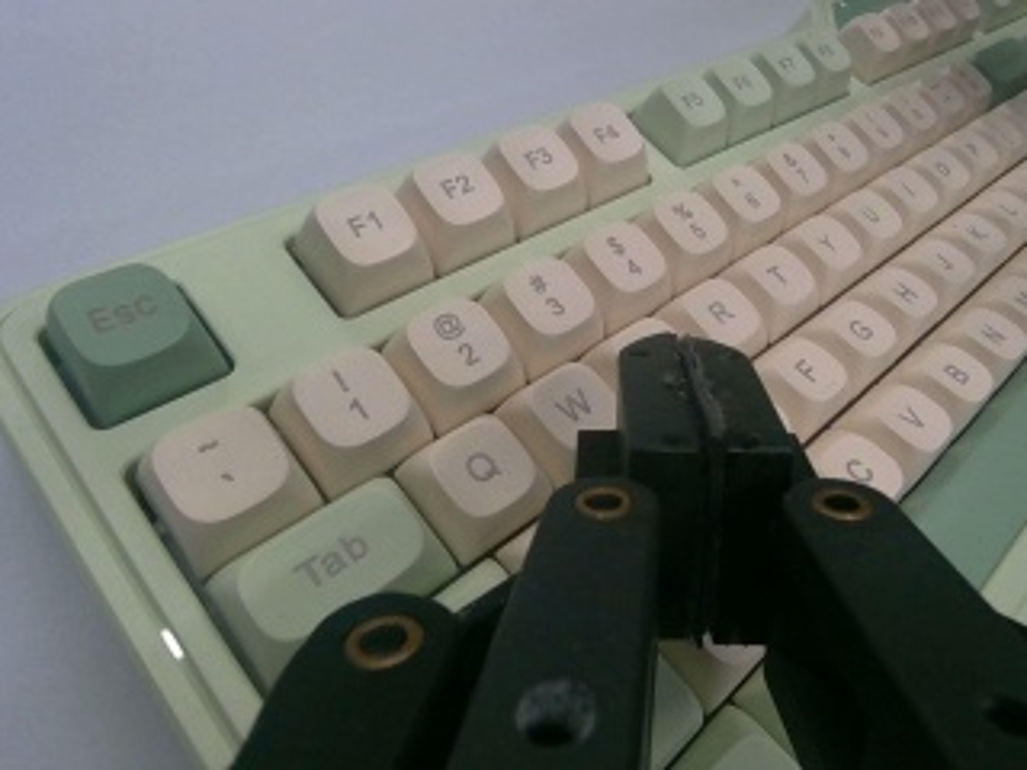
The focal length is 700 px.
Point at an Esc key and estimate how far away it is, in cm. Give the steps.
Pixel: (126, 335)
Opposite edges: (58, 375), (190, 309)
Span in pixels = √((190 - 58)² + (375 - 309)²) = 148 px
True span ≈ 2.0 cm
Depth = focal length · true span / span in pixels = 700 · 2.0 / 148 = 9.5 cm
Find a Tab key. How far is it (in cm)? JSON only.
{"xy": [335, 566], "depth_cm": 8.8}
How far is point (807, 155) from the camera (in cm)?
16.4
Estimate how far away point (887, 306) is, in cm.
14.7
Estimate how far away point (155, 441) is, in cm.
9.6
